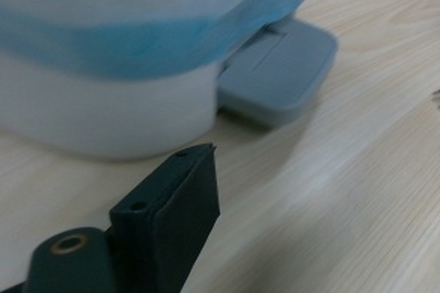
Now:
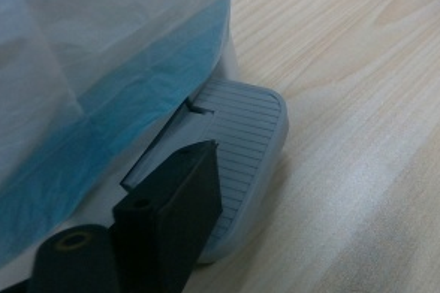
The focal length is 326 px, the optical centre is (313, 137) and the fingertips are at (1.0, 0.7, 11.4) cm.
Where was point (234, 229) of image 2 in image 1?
[298, 103]
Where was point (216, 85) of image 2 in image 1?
[289, 21]
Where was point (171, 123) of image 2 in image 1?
[255, 36]
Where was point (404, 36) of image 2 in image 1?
[411, 35]
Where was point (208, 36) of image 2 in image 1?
out of view
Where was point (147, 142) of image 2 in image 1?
[243, 42]
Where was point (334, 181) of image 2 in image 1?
[351, 115]
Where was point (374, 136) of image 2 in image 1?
[384, 93]
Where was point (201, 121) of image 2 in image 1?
[274, 40]
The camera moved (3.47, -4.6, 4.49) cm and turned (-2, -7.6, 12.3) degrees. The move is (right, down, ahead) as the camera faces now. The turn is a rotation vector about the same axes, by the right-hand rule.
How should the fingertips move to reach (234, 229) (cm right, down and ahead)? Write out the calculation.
In image 1: (298, 103)
Lens distortion: small
Corrected for the turn = (298, 103) rotated by (2, 7.6, -12.3) degrees = (333, 91)
Shift in y = 91 − 229 = -138 px
Pixels from centre = 91 − 137 = -46 px
Depth = (focal length × move down − pixels from centre × move ahead) ÷ shift = (326 × (-4.6) − (-46) × 4.49) ÷ (-138) = (-1499.6 − (-206.54)) ÷ (-138) = -1293.06 ÷ (-138) = 9.4 cm
Right of the camera = (x − centre x) × depth ÷ focal length = (234 − 313) × 9.4 ÷ 326 = -2.3 cm
Down from the camera = (y − centre y) × depth ÷ focal length = (229 − 137) × 9.4 ÷ 326 = 2.7 cm
Offset = (right, down, depth) − fingertips = (-2.3, 2.7, 9.4) − (1.0, 0.7, 11.4) = (-3.3, 2.0, -2.0) cm
Between the fingers? maybe
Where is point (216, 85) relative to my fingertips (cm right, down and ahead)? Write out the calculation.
In image 1: (289, 21)
Lens distortion: small
Corrected for the turn = (289, 21) rotated by (2, 7.6, -12.3) degrees = (306, 12)
Shift in x = 306 − 216 = 90 px
Pixels from centre = 306 − 313 = -7 px
Depth = (focal length × move right − pixels from centre × move ahead) ÷ shift = (326 × 3.47 − (-7) × 4.49) ÷ 90 = (1131.22 − (-31.43)) ÷ 90 = 1162.65 ÷ 90 = 12.9 cm
Right of the camera = (x − centre x) × depth ÷ focal length = (216 − 313) × 12.9 ÷ 326 = -3.8 cm
Down from the camera = (y − centre y) × depth ÷ focal length = (85 − 137) × 12.9 ÷ 326 = -2.1 cm
Offset = (right, down, depth) − fingertips = (-3.8, -2.1, 12.9) − (1.0, 0.7, 11.4) = (-4.8, -2.8, 1.5) cm
Between the fingers? no
